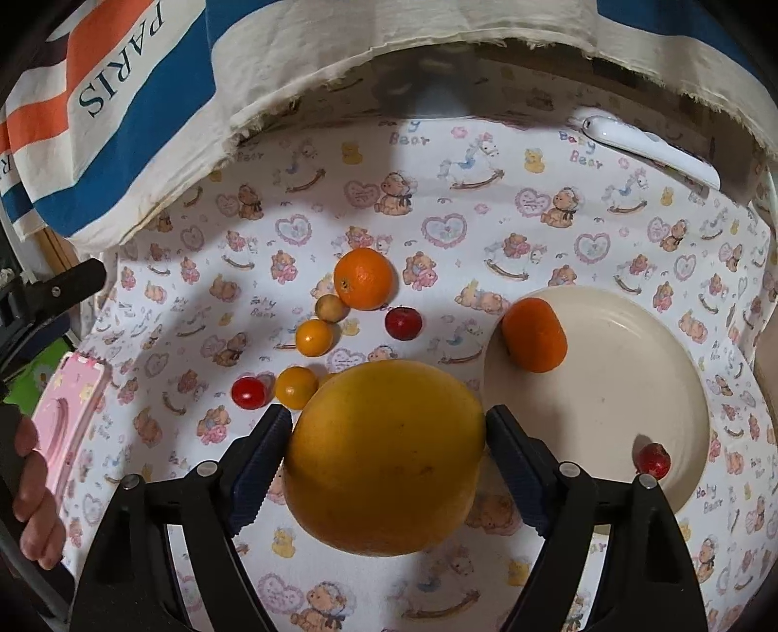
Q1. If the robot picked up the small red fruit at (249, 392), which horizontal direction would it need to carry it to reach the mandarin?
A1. Right.

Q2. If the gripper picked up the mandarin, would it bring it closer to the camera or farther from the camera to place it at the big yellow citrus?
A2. Closer.

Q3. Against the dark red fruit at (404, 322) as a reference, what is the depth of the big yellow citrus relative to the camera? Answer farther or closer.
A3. Closer.

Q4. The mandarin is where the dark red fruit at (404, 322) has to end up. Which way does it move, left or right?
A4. Right.

